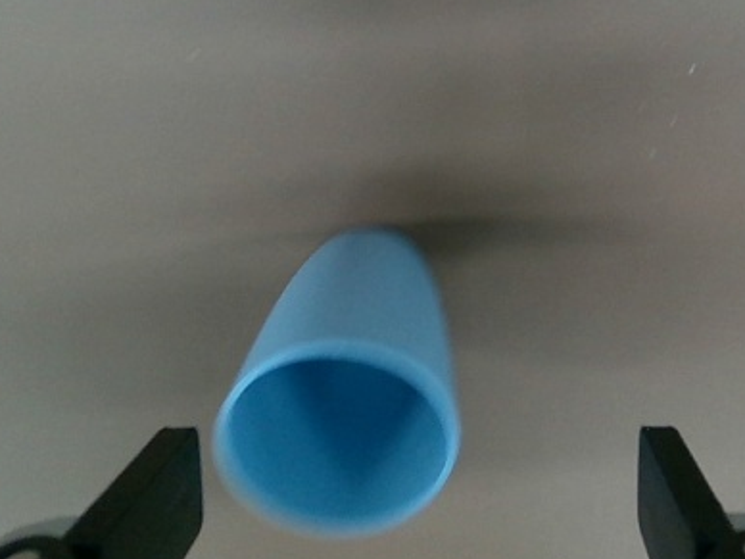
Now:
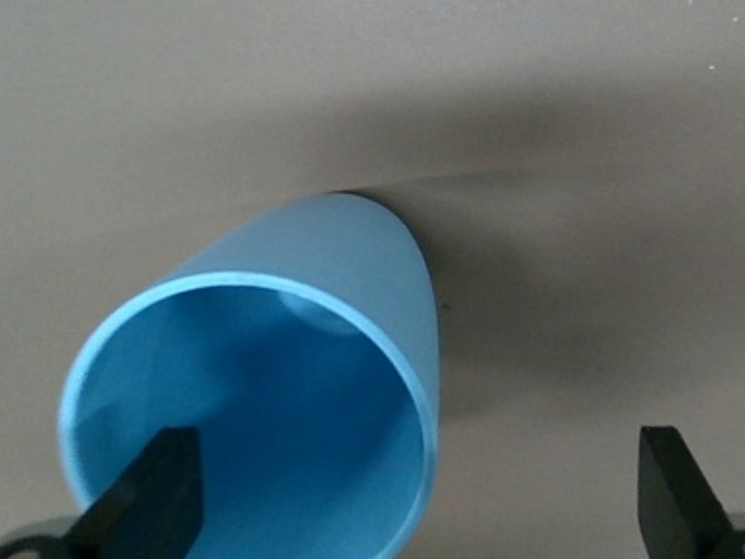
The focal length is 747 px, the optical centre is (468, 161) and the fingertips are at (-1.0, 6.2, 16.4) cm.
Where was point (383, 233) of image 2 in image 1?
[393, 259]
